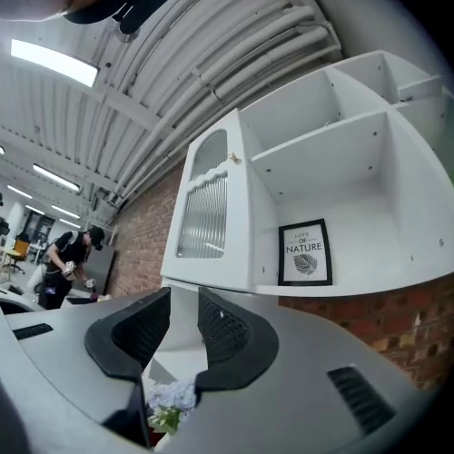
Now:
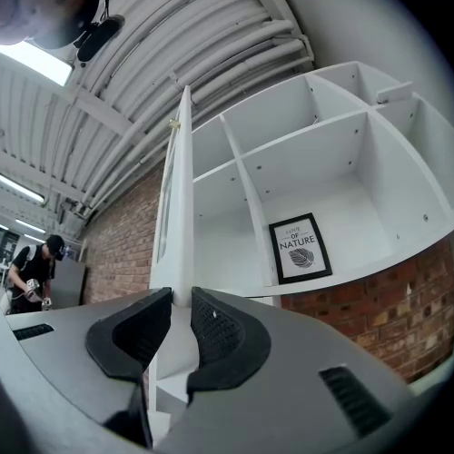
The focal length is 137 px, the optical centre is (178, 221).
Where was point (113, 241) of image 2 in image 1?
[140, 229]
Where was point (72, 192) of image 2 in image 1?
[105, 182]
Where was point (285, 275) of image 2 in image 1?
[285, 279]
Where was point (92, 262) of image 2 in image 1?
[120, 247]
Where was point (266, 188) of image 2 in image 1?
[279, 190]
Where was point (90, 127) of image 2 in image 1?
[120, 122]
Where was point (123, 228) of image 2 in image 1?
[150, 218]
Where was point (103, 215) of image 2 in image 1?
[133, 205]
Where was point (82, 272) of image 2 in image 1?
[111, 256]
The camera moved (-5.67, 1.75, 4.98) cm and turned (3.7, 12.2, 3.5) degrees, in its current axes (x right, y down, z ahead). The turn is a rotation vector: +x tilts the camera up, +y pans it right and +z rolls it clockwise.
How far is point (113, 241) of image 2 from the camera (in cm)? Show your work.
Same point in image 1: (140, 229)
Lens distortion: small
With the camera's turn undone = (140, 229) rotated by (-3.7, -12.2, -3.5) degrees = (107, 243)
Shift in x = 107 − 113 = -6 px, too small to triangulate
Depth ≈ 149.9 cm
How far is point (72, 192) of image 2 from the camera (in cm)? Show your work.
Same point in image 1: (105, 182)
Lens distortion: too large to triangulate
Depth ≈ 231.2 cm
